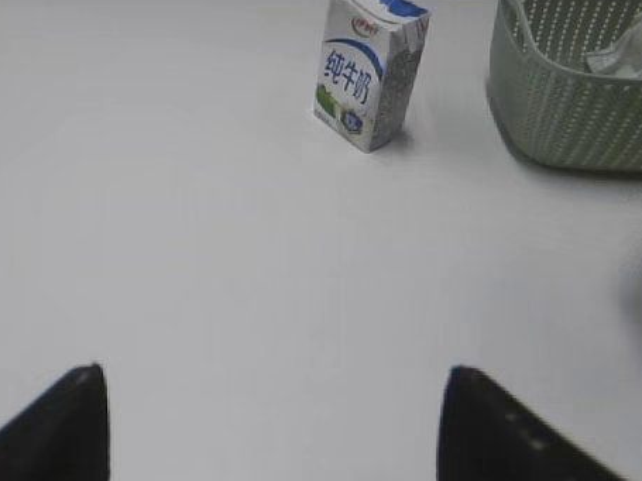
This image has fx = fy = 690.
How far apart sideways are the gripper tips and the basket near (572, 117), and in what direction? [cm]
Roughly 20.6 centimeters right.

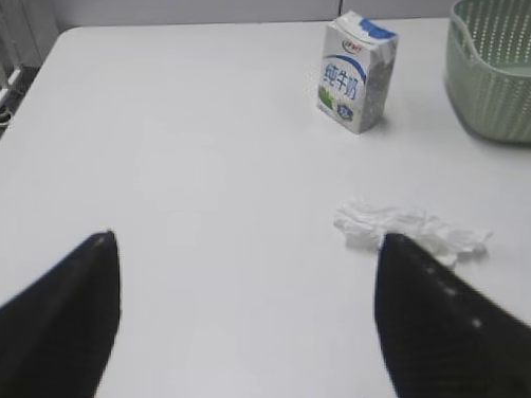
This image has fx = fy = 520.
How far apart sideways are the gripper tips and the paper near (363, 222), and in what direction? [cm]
Roughly 10.1 centimeters right.

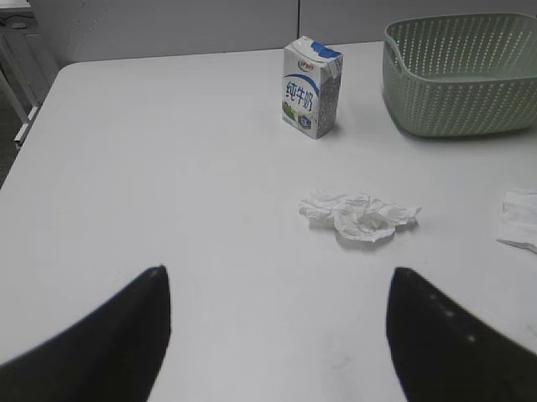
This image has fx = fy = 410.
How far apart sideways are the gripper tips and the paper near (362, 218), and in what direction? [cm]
Roughly 9.1 centimeters right.

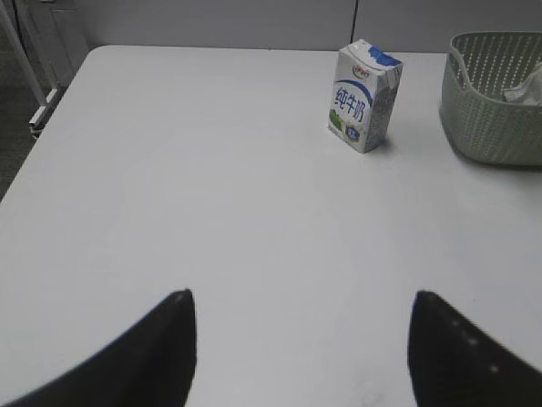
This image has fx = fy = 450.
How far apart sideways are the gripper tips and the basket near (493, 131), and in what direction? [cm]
Roughly 20.5 centimeters right.

